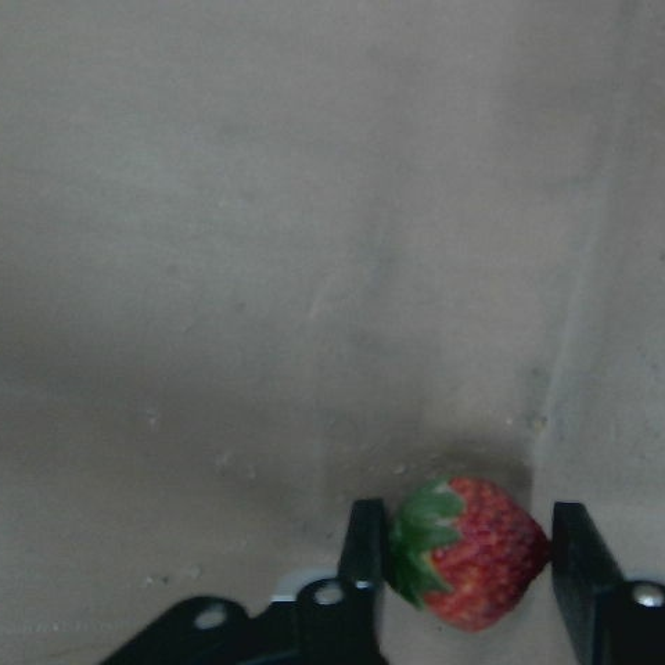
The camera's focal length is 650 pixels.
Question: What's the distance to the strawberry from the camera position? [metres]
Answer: Approximately 0.134 meters.

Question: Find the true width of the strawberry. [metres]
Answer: Probably around 0.032 meters.

